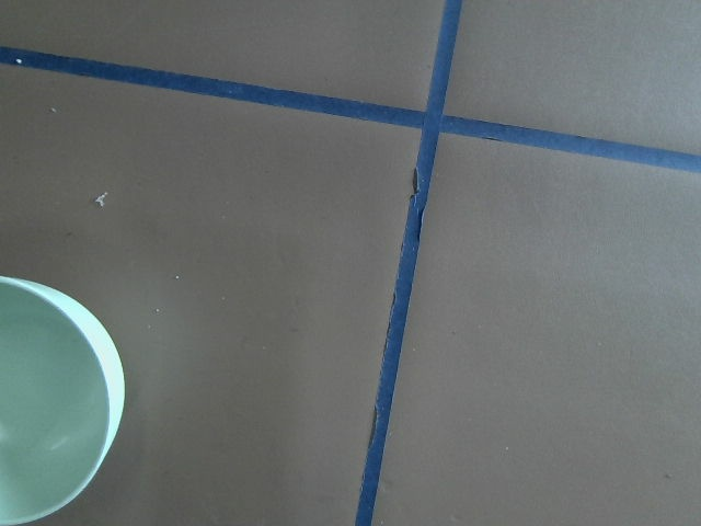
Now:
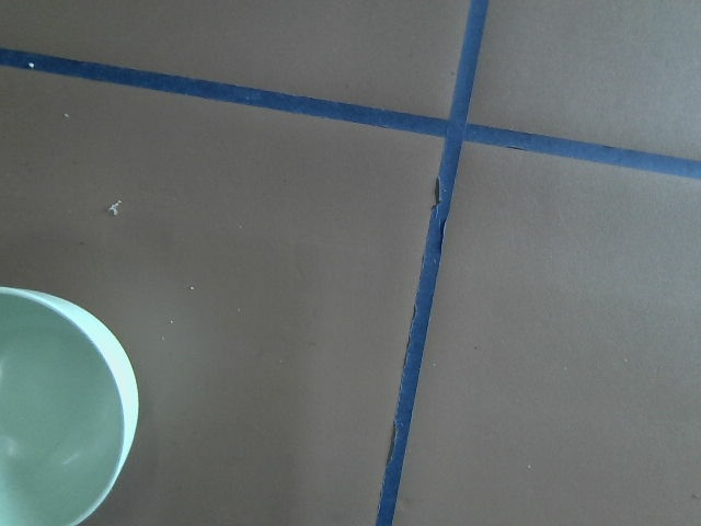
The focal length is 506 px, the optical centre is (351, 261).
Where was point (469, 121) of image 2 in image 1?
[445, 112]
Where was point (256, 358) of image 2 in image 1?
[241, 345]
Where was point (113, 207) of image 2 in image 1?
[99, 199]
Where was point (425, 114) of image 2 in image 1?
[402, 106]
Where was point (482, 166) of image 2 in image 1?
[458, 156]
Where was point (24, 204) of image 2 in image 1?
[13, 196]
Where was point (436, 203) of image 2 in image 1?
[414, 193]
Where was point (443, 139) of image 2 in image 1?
[420, 131]
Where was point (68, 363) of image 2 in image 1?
[57, 351]
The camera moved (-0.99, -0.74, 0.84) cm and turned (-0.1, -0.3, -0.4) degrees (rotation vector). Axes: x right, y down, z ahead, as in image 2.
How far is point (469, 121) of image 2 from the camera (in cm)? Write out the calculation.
Match in image 1: (445, 112)
Lens distortion: small
With the camera's turn undone = (445, 112) rotated by (0.1, 0.3, 0.4) degrees = (449, 112)
Disparity in x = 449 - 469 = -20 px
Pixels from centre = 449 - 351 = 98 px
Depth = (focal length * move right - pixels from centre * move ahead) / disparity = (506 * (-0.99) - 98 * 0.84) / (-20) = (-500.94 - 82.32) / (-20) = -583.26 / (-20) = 29.2 cm
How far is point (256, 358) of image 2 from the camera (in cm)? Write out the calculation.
Match in image 1: (241, 345)
Lens distortion: small
With the camera's turn undone = (241, 345) rotated by (0.1, 0.3, 0.4) degrees = (243, 343)
Disparity in y = 343 - 358 = -15 px
Pixels from centre = 343 - 261 = 82 px
Depth = (focal length * move down - pixels from centre * move ahead) / disparity = (506 * (-0.74) - 82 * 0.84) / (-15) = (-374.44 - 68.88) / (-15) = -443.32 / (-15) = 29.6 cm
